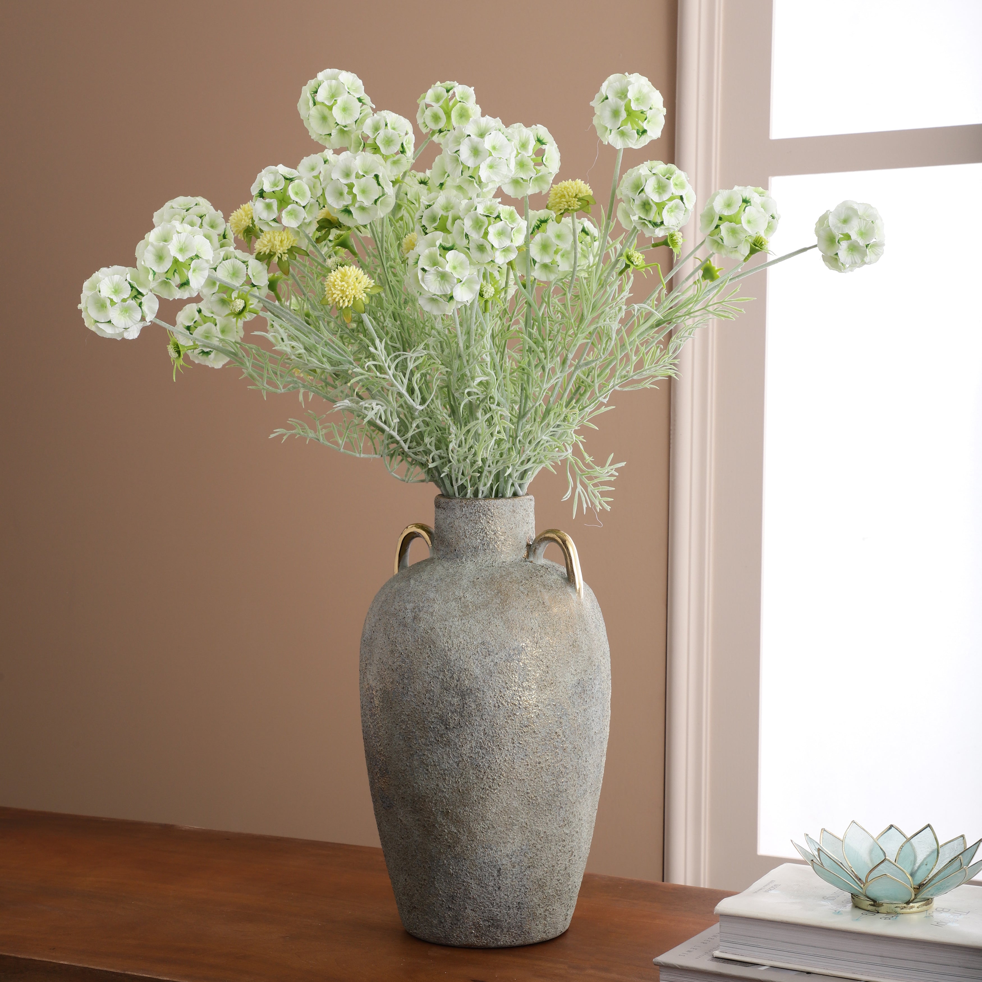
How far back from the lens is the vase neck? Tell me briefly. Maybe 122.5 cm.
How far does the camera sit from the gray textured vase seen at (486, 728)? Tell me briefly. Its depth is about 115.7 cm.
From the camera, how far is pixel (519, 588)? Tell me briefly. The depth is 119.0 cm.
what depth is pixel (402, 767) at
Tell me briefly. It's 118.1 cm away.
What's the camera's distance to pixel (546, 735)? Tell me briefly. It's roughly 116.7 cm from the lens.
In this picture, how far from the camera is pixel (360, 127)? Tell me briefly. About 118.2 cm.
